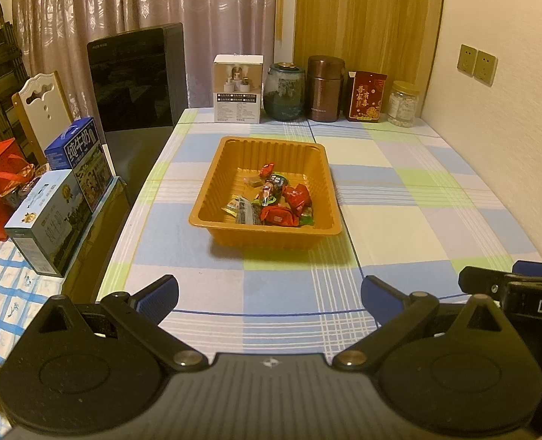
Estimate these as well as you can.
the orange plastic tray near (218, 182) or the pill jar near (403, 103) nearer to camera the orange plastic tray
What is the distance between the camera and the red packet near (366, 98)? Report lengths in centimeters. 76.0 cm
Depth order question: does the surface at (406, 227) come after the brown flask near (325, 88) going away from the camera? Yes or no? no
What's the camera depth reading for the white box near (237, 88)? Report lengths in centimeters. 69.1 cm
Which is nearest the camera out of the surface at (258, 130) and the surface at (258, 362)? the surface at (258, 362)
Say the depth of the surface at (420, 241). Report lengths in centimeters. 44.8 cm
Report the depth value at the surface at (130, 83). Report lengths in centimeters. 81.3 cm
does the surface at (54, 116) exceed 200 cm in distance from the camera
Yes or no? no
